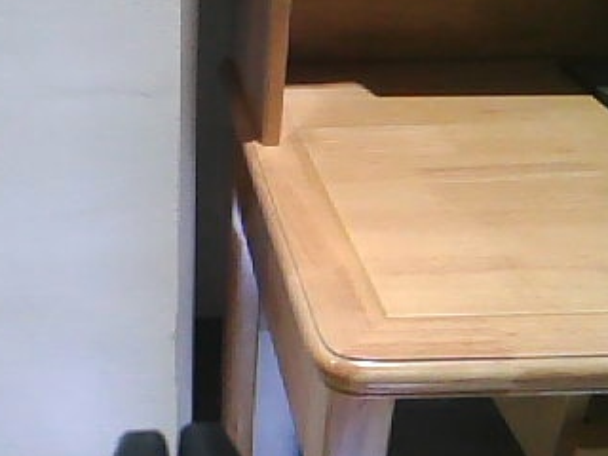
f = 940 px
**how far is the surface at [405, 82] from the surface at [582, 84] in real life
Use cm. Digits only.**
15.8

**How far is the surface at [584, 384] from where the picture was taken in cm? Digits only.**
52.1

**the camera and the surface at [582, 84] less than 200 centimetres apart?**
yes

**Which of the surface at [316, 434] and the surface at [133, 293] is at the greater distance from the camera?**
surface at [133, 293]

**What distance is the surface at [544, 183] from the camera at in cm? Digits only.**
71.3

